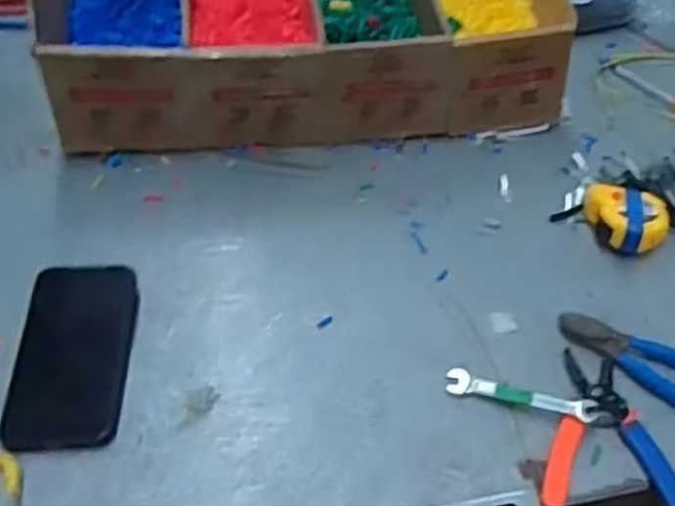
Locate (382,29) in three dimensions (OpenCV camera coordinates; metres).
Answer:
(0.054, -0.258, 0.916)

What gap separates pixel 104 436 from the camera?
1.947 ft

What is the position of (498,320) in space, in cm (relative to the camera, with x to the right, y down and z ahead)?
(14.1, 5.9, 66.7)

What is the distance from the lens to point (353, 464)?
576 mm

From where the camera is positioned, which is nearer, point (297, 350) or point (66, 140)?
point (297, 350)

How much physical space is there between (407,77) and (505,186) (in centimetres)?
14.8

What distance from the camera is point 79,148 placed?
81.3cm

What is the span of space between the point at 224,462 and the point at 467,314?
0.24 meters

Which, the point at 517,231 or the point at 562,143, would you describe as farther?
the point at 562,143

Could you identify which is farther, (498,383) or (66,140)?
(66,140)

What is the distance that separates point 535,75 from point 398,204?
20.5 centimetres

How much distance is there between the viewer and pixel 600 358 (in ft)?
2.06

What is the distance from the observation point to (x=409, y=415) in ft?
1.99

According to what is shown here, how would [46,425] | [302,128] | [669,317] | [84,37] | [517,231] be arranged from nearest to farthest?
[46,425] < [669,317] < [517,231] < [302,128] < [84,37]

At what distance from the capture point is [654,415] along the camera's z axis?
0.59 m

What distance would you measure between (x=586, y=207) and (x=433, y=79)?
0.20 m

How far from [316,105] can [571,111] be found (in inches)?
11.82

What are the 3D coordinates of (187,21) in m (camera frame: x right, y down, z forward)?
(-0.148, -0.231, 0.815)

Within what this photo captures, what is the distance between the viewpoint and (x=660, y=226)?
712mm

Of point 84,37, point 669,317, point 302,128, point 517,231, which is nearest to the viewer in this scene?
point 669,317

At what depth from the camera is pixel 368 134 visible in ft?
2.72

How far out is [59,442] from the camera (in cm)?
58.9

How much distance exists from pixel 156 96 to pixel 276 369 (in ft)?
1.02
